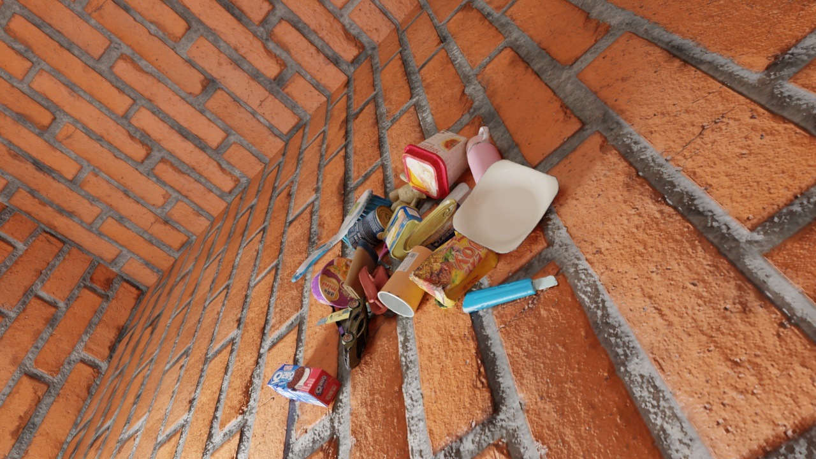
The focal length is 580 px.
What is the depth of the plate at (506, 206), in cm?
101.9
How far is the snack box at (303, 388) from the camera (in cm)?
120.0
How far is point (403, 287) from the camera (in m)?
1.076
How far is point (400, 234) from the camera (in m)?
1.230
